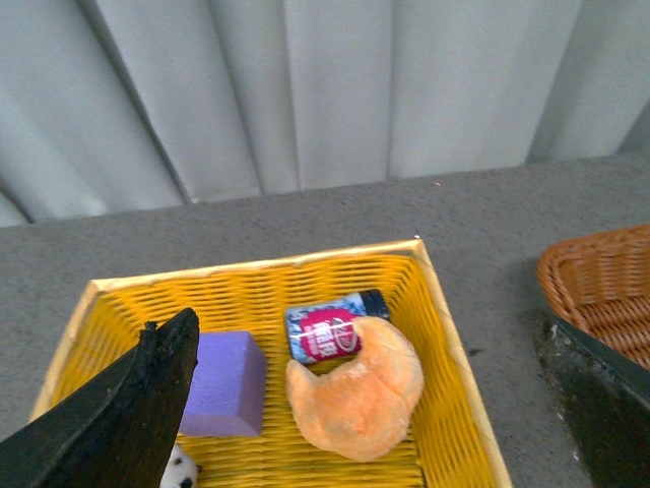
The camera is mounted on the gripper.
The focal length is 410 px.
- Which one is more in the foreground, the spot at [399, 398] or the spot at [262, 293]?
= spot at [399, 398]
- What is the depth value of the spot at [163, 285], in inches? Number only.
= 13.0
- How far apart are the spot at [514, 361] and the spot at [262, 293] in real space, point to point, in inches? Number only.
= 8.4
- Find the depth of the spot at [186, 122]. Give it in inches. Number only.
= 14.1
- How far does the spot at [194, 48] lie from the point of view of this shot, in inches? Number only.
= 12.2
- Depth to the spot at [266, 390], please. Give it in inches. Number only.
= 12.5
